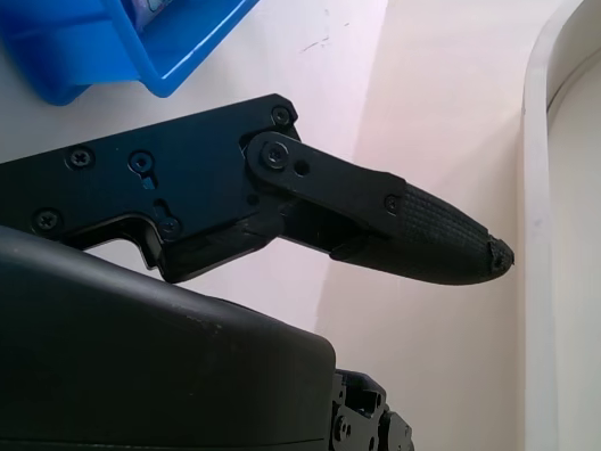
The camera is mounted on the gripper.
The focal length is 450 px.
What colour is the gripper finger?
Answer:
The gripper finger is black.
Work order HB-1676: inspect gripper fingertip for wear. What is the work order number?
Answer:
HB-1676
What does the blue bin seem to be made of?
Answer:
The blue bin seems to be made of plastic.
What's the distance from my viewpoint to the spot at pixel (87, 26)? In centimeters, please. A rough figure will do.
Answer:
18 centimetres.
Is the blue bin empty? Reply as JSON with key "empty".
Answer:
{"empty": false}
